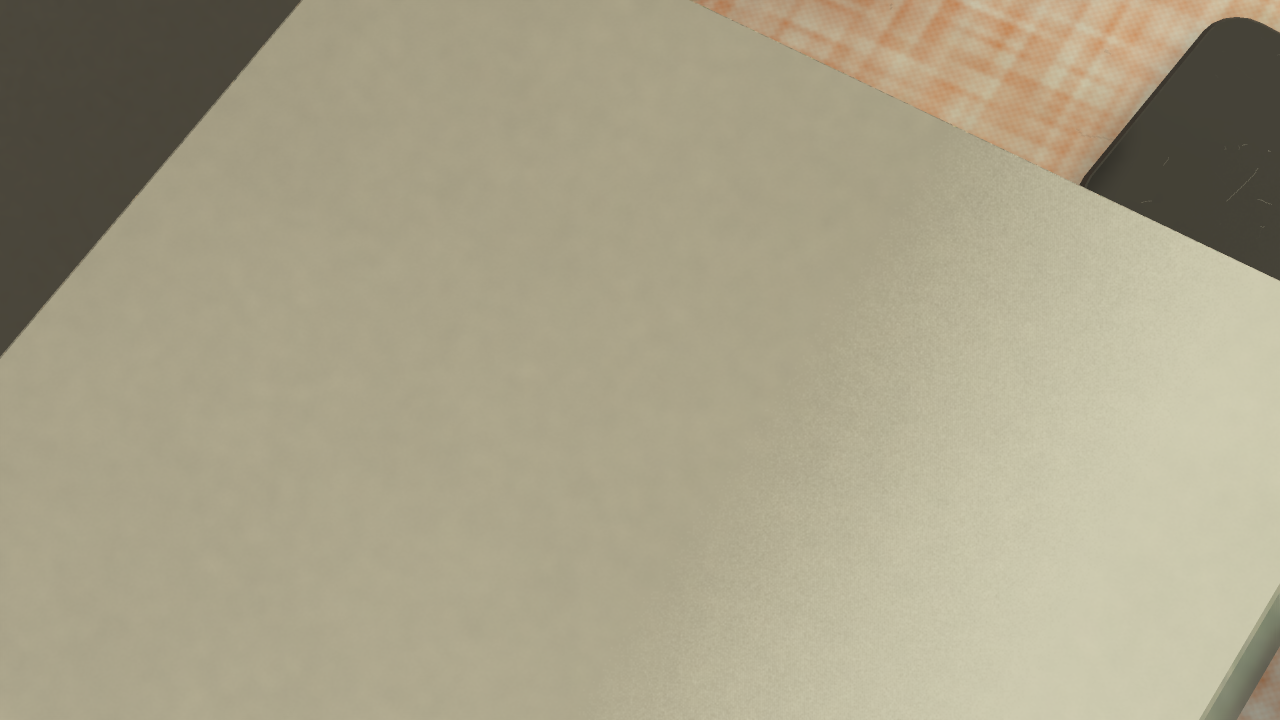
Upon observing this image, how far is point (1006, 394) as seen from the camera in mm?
725

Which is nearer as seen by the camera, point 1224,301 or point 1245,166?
point 1224,301

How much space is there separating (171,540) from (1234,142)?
0.267 m

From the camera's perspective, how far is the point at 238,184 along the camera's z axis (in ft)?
2.482

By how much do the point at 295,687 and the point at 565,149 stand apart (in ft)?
0.461

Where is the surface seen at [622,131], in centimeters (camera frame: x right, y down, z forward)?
(-0.4, -5.0, 76.3)

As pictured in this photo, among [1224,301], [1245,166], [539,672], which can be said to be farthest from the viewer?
[1245,166]

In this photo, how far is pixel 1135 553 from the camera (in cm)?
70.4

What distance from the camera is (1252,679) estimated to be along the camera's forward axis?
72.8cm

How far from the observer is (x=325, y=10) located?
782mm

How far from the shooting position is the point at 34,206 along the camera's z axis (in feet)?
3.927

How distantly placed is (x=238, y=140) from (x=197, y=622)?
0.119 metres

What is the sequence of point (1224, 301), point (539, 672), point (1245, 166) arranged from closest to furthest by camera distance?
point (539, 672) → point (1224, 301) → point (1245, 166)

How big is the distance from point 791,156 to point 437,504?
114 mm

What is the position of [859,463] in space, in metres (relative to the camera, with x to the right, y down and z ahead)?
(0.045, 0.021, 0.716)

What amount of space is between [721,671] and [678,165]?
0.405 feet

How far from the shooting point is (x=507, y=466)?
2.354 ft

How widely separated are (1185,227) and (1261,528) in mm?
110

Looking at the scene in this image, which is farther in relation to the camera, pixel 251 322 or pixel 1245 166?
pixel 1245 166

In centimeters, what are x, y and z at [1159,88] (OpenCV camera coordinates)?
(12.2, -6.4, 81.8)

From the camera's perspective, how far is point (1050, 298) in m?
0.737

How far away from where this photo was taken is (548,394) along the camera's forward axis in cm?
72.7

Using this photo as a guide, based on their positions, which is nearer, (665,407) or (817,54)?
(665,407)
